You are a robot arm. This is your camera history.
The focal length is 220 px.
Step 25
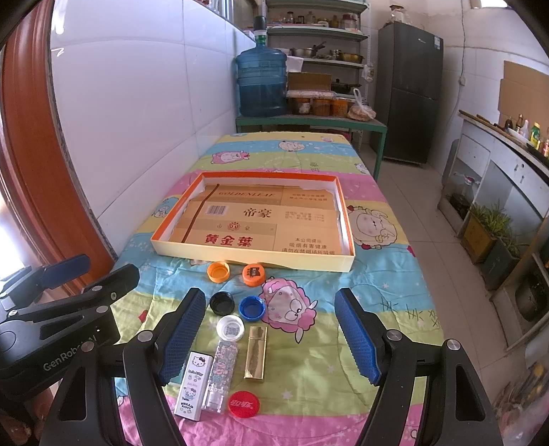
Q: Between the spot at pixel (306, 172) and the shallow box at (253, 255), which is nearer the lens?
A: The shallow box at (253, 255).
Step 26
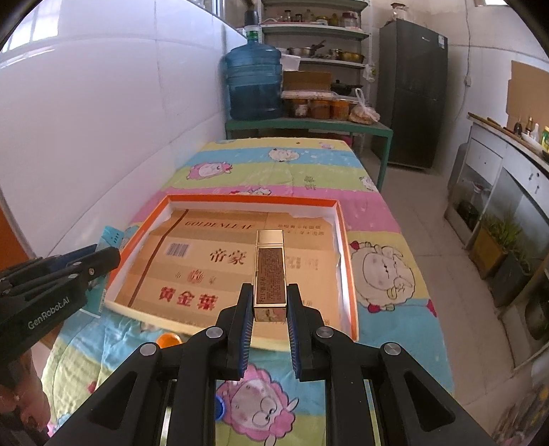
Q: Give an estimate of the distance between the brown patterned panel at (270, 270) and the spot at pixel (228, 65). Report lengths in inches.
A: Approximately 42.1 inches.
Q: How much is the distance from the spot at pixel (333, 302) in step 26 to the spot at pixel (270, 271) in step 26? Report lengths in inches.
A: Approximately 5.5 inches.
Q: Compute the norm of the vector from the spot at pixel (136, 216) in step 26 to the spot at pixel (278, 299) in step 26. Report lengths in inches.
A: Approximately 15.7 inches.
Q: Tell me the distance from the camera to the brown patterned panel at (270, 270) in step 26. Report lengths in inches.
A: Approximately 4.8 inches.
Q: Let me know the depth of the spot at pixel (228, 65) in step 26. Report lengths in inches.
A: Approximately 32.5 inches.
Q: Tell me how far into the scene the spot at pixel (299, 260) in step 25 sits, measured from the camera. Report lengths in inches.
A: Approximately 11.2 inches.
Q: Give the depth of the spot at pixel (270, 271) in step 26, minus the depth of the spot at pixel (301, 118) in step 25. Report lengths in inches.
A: -36.0 inches.
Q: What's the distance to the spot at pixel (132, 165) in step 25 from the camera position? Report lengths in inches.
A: Approximately 14.1 inches.
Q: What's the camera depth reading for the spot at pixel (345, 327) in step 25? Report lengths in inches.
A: Approximately 3.8 inches.
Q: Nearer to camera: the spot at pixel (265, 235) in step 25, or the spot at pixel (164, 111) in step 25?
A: The spot at pixel (265, 235) in step 25.
